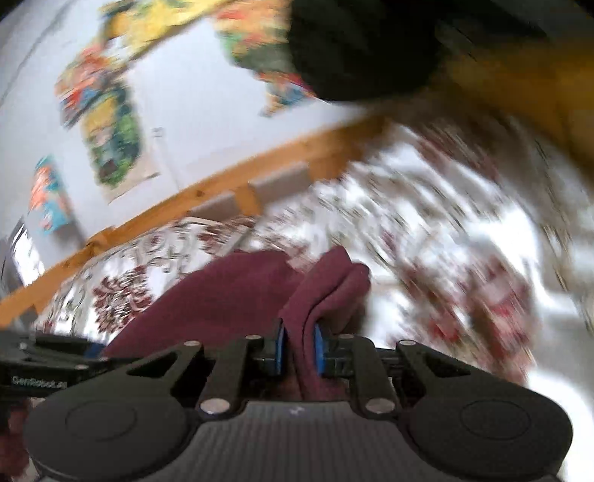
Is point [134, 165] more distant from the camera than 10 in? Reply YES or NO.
YES
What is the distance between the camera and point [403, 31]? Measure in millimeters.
~269 mm
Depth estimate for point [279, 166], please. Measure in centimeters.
~63.3 cm
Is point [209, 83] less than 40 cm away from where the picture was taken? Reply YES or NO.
NO
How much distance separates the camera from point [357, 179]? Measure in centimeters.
~47.5 cm
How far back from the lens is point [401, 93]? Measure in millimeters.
~355 mm
